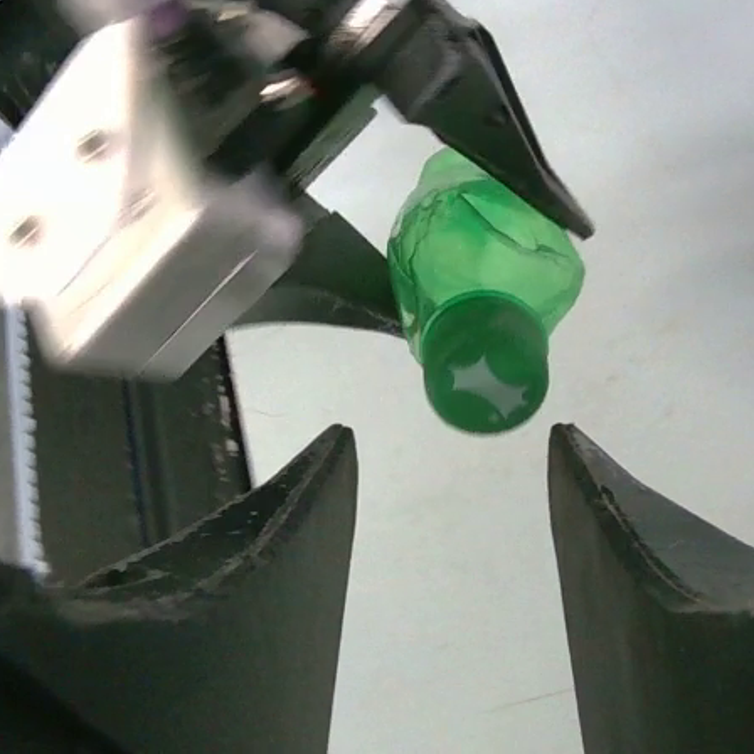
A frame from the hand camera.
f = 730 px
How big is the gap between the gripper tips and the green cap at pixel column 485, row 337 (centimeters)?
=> The green cap at pixel column 485, row 337 is 3.0 cm away.
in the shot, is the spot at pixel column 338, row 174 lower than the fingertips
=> No.
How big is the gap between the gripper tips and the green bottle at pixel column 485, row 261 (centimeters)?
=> The green bottle at pixel column 485, row 261 is 6.5 cm away.
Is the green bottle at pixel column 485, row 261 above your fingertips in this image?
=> Yes.
